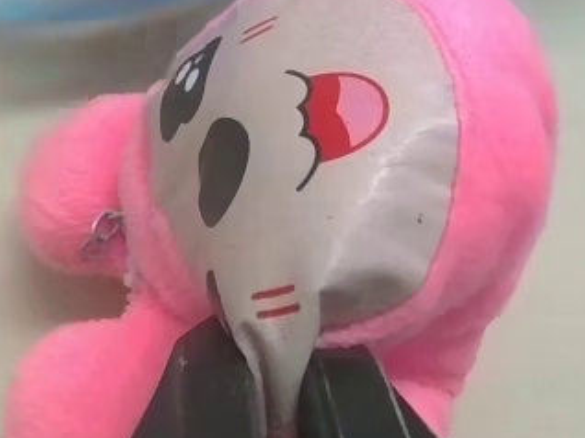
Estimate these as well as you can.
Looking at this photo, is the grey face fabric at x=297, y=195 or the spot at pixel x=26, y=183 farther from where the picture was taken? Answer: spot at pixel x=26, y=183
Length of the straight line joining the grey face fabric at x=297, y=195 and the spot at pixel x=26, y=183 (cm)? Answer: 6.6
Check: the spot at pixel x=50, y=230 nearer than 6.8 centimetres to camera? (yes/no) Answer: No.
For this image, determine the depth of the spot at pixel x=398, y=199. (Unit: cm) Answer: 8.5
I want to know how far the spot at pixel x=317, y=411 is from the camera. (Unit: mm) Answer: 70
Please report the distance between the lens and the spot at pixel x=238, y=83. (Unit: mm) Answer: 99
